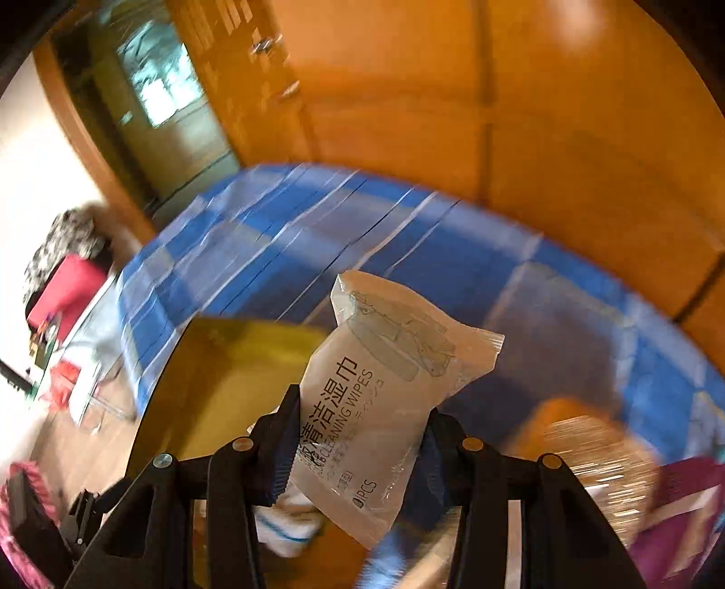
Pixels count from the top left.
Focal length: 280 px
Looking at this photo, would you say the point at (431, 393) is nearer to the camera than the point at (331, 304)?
Yes
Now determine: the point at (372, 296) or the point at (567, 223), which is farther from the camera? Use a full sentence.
Given the point at (372, 296) and the point at (567, 223), the farther one from the lens is the point at (567, 223).
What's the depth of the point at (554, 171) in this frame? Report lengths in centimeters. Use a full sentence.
The range from the camera to the point at (554, 171) is 24 centimetres.
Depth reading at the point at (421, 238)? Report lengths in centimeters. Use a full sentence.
Looking through the camera, the point at (421, 238) is about 35 centimetres away.
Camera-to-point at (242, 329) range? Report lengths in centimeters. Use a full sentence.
Measured from the camera, the point at (242, 329) is 29 centimetres away.
